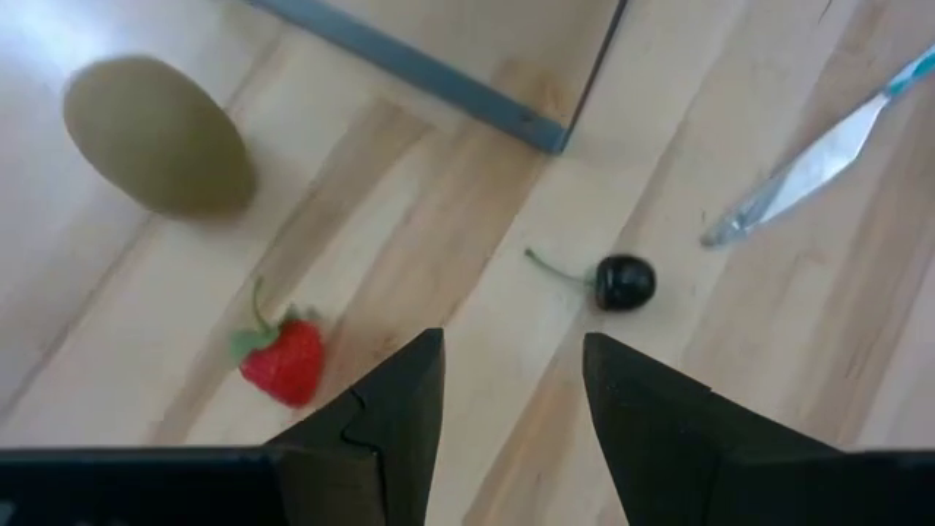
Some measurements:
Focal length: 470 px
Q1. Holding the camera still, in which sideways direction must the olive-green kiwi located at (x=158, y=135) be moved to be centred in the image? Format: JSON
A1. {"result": "right"}

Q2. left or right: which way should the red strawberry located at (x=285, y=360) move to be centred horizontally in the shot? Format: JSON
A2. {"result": "right"}

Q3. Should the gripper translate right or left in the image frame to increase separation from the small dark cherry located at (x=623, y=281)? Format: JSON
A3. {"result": "left"}

